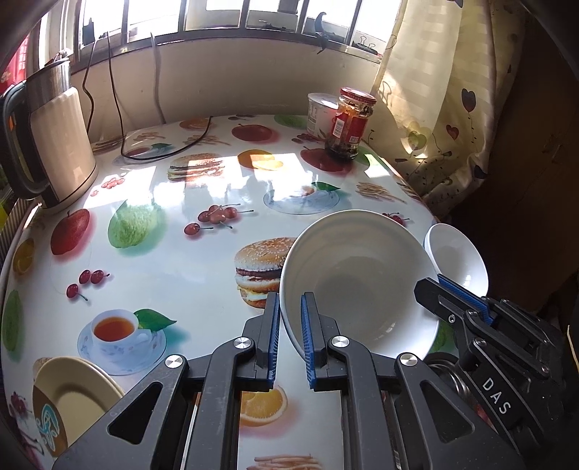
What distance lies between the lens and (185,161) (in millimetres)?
321

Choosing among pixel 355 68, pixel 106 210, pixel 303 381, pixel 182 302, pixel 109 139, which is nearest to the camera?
pixel 303 381

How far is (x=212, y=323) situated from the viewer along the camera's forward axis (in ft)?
0.604

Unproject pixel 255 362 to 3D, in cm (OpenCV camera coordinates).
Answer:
(-1.2, 4.4, 7.3)

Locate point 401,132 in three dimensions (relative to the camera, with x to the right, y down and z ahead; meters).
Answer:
(0.287, -0.280, 0.459)

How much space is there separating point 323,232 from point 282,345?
110 mm

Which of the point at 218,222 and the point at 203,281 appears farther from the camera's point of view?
the point at 218,222

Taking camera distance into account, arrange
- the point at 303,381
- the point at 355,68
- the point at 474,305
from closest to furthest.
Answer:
the point at 474,305 < the point at 303,381 < the point at 355,68

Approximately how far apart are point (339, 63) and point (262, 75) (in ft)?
0.690

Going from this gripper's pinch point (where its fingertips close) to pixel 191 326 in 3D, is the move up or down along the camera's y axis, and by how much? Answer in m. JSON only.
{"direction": "down", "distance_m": 0.041}

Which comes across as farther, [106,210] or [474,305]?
[106,210]

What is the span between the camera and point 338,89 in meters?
0.499

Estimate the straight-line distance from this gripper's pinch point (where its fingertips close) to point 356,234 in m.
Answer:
0.067

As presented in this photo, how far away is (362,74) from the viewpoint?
18.59 inches

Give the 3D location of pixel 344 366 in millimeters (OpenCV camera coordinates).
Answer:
(20, 44, 68)

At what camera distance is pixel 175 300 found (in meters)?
0.189

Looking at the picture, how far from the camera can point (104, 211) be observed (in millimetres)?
232

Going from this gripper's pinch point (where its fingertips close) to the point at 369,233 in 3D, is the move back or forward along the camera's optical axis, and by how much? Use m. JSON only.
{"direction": "forward", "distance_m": 0.021}

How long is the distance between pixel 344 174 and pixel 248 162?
0.535 feet

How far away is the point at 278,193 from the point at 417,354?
25.4 cm

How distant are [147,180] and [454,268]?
0.460 m

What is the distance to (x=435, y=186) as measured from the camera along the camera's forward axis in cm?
49.9

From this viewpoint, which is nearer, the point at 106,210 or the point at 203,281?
the point at 203,281

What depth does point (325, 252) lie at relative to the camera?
0.479 ft

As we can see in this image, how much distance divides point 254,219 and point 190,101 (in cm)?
39.7

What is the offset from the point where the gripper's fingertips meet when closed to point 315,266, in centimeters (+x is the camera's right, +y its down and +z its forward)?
(1.8, -2.0, 1.2)

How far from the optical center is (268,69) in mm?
416
